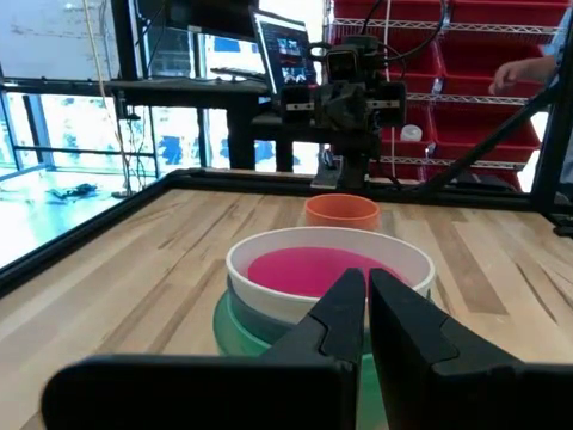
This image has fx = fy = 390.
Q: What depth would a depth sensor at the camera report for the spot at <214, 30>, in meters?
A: roughly 1.26 meters
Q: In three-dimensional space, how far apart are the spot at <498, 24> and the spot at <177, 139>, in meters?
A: roughly 2.62 meters
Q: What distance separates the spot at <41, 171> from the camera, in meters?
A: roughly 3.73 meters
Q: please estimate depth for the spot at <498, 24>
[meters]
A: roughly 1.91 meters
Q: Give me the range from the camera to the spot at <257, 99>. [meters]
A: roughly 1.09 meters
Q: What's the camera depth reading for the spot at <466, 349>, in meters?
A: roughly 0.06 meters
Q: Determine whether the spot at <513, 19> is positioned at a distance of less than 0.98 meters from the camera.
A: no
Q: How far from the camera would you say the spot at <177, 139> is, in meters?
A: roughly 3.50 meters
